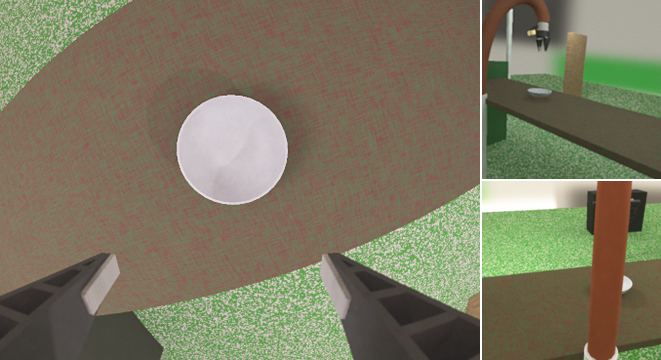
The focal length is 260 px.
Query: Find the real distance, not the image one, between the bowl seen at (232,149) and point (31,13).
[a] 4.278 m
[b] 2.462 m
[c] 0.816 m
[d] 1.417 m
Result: [d] 1.417 m
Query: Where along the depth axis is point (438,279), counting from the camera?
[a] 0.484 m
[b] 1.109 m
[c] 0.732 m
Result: [b] 1.109 m
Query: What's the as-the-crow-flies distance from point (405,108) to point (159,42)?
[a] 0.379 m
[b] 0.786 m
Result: [a] 0.379 m
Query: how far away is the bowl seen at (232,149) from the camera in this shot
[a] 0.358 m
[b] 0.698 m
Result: [a] 0.358 m
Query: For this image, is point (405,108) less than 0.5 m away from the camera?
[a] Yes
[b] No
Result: [a] Yes
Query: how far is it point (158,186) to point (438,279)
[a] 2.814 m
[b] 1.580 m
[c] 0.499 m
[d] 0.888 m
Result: [b] 1.580 m
